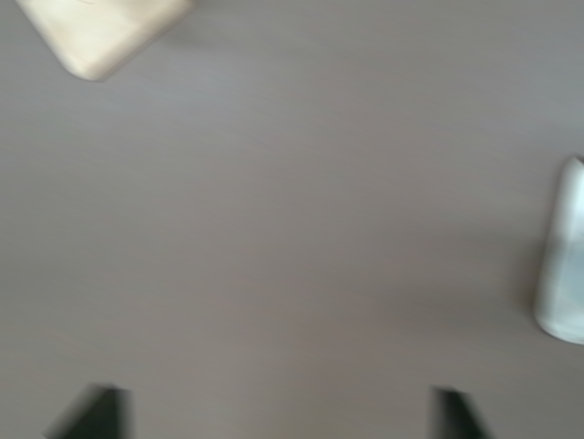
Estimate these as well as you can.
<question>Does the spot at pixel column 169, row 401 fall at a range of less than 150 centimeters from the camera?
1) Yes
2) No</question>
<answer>1</answer>
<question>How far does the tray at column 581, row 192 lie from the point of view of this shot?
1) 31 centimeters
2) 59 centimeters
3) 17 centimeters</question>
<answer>2</answer>
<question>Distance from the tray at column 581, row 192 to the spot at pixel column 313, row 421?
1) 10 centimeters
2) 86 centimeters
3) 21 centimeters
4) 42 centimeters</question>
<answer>4</answer>
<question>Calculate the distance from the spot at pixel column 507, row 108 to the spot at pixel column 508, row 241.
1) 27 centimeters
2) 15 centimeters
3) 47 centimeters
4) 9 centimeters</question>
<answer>2</answer>
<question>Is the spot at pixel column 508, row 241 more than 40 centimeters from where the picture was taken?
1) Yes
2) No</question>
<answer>1</answer>
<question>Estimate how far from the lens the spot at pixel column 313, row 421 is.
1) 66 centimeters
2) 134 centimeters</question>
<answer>1</answer>
